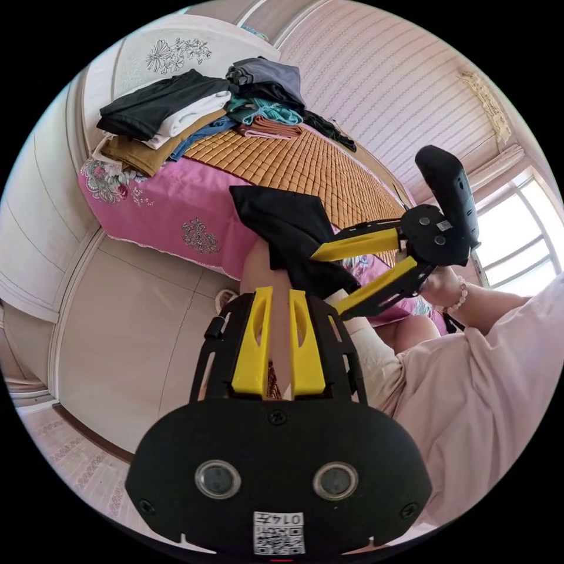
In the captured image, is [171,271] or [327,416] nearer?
[327,416]

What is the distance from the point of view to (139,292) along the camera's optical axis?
2.048 ft

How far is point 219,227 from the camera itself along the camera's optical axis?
15.80 inches

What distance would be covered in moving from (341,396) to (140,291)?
92.3cm

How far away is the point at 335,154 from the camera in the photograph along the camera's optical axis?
0.808 metres

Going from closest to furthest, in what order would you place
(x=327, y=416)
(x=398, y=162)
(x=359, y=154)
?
1. (x=327, y=416)
2. (x=359, y=154)
3. (x=398, y=162)

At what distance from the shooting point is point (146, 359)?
1.822ft

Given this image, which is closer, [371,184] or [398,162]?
[371,184]

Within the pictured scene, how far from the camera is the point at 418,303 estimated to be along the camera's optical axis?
2.194 ft

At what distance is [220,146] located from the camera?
392 mm

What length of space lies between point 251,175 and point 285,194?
11.9 cm

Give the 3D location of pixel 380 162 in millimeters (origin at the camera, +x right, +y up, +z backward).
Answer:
(1355, 1735, -1665)

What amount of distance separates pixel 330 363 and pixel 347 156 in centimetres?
139.4

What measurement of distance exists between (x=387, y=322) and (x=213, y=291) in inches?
35.23

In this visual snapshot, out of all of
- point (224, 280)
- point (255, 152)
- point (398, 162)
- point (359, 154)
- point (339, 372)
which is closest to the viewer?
point (339, 372)

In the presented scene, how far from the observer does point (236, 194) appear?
13.13 inches

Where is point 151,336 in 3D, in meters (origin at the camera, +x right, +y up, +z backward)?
(-0.612, -0.226, -0.600)

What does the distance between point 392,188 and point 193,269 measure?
5.990 feet

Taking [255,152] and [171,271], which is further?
[171,271]

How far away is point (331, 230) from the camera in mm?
432

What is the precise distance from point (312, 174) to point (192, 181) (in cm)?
44.1

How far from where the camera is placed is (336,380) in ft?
0.204

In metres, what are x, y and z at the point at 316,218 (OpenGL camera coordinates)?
(0.090, 0.184, -0.417)
